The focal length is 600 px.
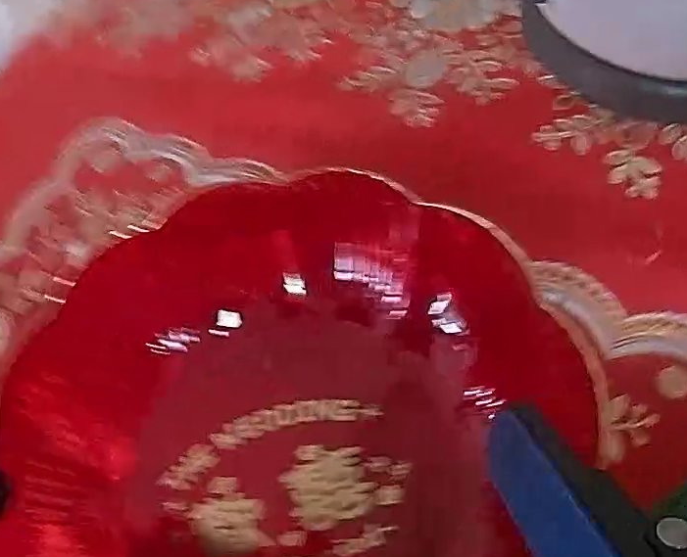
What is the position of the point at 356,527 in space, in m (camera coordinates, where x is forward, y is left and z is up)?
(0.196, -0.007, -0.085)

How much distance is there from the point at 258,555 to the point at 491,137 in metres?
0.195

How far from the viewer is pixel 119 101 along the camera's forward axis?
1.125 feet

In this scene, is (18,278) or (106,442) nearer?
(106,442)

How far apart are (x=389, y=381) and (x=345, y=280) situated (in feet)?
0.133

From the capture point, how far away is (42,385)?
207 millimetres

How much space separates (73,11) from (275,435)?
1.306 ft

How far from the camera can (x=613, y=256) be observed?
218mm

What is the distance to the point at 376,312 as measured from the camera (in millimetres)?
225

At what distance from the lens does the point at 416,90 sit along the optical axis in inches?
11.15

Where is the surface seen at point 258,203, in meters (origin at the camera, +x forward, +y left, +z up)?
(0.220, 0.031, 0.028)

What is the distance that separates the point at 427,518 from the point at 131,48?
34.0 cm

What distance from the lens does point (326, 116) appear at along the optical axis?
0.949 ft

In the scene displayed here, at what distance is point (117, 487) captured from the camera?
0.218 metres

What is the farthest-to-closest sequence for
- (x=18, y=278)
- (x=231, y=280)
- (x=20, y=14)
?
1. (x=20, y=14)
2. (x=18, y=278)
3. (x=231, y=280)

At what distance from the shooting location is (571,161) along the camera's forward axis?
0.243 meters

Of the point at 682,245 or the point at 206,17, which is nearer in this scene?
the point at 682,245

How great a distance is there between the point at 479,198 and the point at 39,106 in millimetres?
304

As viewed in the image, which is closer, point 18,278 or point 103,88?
point 18,278

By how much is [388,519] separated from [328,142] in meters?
0.171

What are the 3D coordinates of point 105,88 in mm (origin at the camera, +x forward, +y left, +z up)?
(354, 151, 122)

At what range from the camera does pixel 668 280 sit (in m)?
0.208

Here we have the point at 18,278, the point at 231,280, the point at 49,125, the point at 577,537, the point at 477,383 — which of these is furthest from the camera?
the point at 49,125
